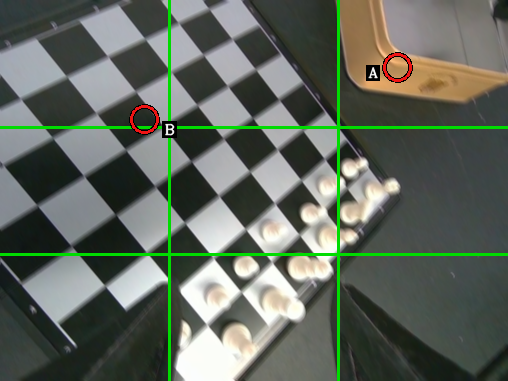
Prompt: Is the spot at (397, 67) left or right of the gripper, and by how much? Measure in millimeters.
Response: Right: 123mm.

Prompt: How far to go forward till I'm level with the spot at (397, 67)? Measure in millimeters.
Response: 226mm.

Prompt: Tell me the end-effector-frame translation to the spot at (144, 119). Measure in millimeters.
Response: Left: 81mm, up: 23mm and forward: 148mm.

